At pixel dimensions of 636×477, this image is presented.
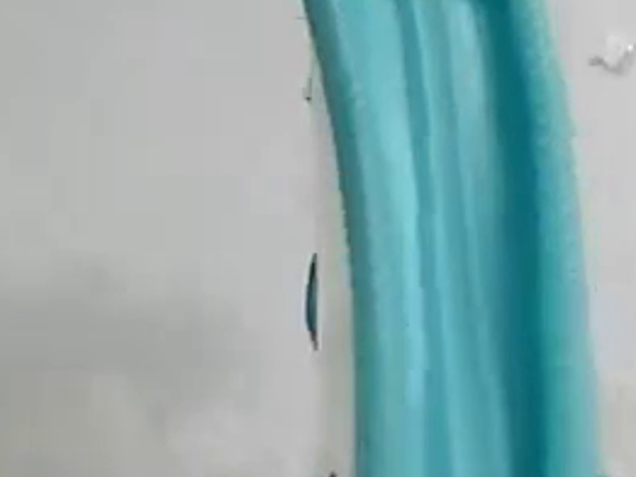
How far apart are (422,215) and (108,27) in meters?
0.332

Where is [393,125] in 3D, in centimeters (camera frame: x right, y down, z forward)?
(0.8, -1.2, 11.4)

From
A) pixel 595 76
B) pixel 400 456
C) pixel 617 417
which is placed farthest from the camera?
pixel 595 76

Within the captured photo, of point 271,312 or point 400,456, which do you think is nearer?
point 400,456

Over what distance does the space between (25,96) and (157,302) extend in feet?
0.353

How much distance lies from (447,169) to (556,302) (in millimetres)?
18

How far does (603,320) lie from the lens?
0.317m

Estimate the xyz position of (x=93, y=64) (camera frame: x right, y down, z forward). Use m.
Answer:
(-0.081, -0.063, 0.413)

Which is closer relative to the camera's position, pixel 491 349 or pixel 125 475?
pixel 491 349

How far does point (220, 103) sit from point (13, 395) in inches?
4.82

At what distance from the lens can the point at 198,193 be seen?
1.220ft

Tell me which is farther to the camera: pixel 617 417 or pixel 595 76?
pixel 595 76

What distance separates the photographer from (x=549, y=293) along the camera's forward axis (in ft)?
0.350

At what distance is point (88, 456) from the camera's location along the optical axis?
0.327 meters

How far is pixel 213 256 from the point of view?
1.172 feet

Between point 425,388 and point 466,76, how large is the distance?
3.5cm

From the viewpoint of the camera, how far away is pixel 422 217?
111mm

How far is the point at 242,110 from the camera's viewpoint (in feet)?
1.273

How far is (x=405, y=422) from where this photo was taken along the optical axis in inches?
4.05

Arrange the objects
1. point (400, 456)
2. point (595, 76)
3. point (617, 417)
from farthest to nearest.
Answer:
1. point (595, 76)
2. point (617, 417)
3. point (400, 456)

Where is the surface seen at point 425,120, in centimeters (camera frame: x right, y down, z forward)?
(1.1, -1.2, 11.5)

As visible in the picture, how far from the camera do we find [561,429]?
10.2cm
